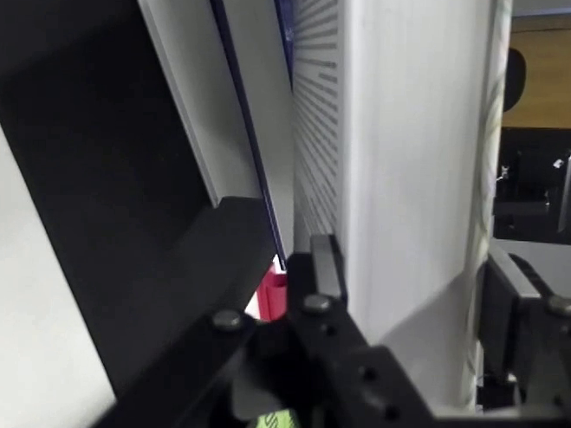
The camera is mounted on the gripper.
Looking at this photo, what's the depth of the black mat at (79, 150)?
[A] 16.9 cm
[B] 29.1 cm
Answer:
B
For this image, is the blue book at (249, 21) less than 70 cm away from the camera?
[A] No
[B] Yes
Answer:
B
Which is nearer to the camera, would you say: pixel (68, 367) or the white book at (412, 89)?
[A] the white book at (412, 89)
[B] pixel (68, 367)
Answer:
A
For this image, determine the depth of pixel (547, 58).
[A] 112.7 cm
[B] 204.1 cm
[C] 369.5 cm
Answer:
C
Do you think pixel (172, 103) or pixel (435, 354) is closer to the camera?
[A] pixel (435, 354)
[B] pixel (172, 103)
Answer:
A
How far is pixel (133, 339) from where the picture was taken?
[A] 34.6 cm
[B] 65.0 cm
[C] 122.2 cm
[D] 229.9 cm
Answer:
A
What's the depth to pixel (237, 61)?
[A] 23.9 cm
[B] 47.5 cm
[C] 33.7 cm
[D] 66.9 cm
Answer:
C
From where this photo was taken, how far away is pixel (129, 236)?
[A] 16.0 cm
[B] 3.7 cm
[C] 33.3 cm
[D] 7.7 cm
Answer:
C
